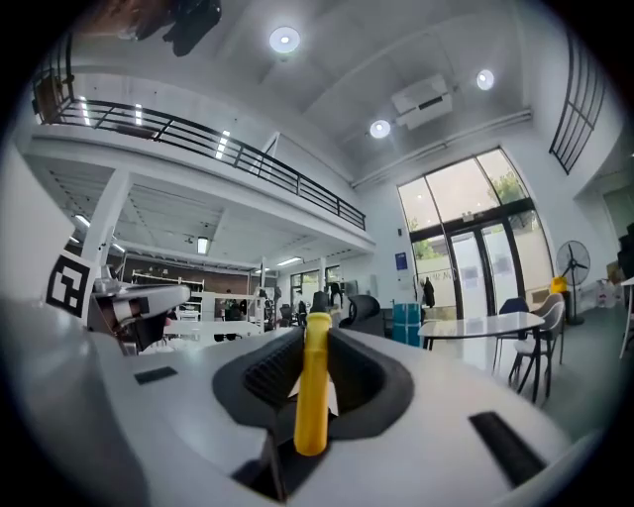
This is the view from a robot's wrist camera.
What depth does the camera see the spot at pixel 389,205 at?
411 centimeters
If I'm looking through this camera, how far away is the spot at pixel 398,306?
276 centimeters
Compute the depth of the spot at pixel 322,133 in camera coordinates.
376 centimeters
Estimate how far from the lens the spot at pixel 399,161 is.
353 centimeters
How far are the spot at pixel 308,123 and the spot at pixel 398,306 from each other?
519 centimeters
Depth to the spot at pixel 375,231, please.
429 centimeters
